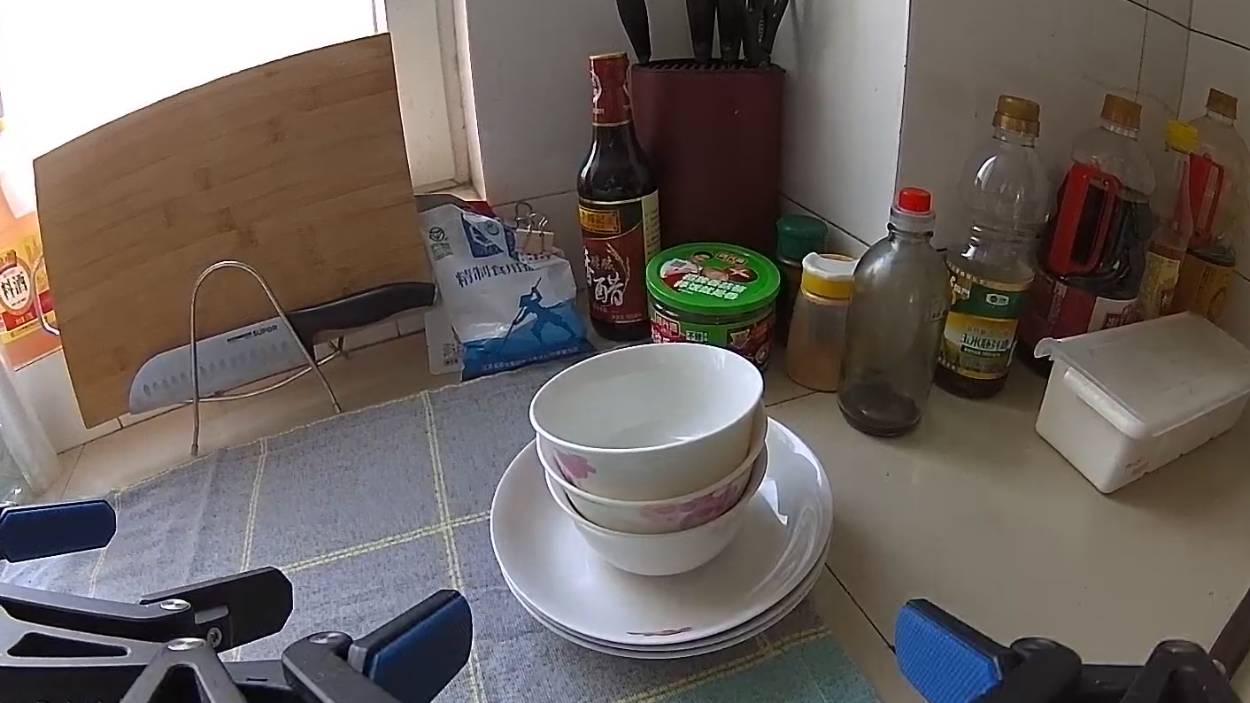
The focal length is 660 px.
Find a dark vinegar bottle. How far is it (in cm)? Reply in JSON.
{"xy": [617, 189], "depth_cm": 49.5}
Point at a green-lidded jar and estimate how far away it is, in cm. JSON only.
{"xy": [710, 294], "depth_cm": 47.3}
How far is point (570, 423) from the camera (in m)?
0.327
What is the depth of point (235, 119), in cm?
39.9
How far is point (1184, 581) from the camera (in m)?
0.340
